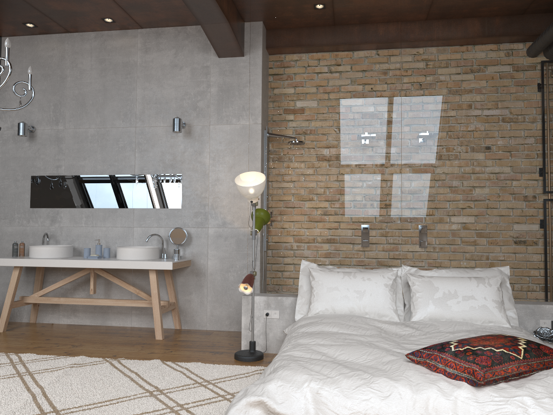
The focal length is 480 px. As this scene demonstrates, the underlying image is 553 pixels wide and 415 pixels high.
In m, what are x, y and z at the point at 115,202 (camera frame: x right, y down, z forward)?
(-1.81, -0.06, 5.40)

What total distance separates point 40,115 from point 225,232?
262 cm

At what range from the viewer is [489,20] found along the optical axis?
168 inches

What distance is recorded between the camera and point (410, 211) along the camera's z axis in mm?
4284

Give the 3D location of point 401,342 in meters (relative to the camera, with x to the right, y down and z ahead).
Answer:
(0.81, 0.88, 3.12)

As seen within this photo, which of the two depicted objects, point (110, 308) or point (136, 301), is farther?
point (110, 308)

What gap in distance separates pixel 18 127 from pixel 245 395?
4.58m

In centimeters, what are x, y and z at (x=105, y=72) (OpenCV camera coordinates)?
(-196, -155, 550)

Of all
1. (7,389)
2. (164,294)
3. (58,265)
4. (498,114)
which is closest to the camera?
(7,389)

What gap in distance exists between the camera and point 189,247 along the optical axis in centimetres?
525

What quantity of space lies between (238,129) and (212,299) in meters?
1.87

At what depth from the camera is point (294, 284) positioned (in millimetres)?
4417

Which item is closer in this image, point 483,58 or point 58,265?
point 483,58

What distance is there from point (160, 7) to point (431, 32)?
271cm

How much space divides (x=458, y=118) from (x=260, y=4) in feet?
7.04

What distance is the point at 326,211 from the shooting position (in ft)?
14.4

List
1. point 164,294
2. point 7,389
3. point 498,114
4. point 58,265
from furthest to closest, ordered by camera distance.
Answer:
1. point 164,294
2. point 58,265
3. point 498,114
4. point 7,389

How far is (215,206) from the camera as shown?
5224 mm

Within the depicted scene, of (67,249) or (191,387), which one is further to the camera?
(67,249)

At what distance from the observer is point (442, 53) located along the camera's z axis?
431 centimetres

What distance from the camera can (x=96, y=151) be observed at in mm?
5474

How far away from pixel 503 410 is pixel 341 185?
263 centimetres

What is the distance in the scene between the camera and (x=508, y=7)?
13.9ft
